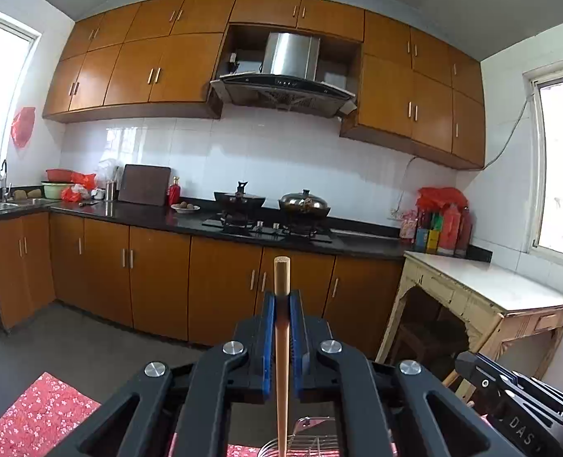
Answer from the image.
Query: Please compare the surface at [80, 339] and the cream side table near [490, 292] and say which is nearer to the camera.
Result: The cream side table near [490, 292]
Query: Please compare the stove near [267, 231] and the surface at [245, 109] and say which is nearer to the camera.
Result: The stove near [267, 231]
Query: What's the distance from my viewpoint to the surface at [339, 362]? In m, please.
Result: 0.067 m
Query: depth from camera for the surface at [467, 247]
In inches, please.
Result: 58.9 in
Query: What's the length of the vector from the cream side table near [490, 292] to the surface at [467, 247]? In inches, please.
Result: 43.1 in
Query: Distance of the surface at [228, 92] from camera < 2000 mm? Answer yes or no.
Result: Yes
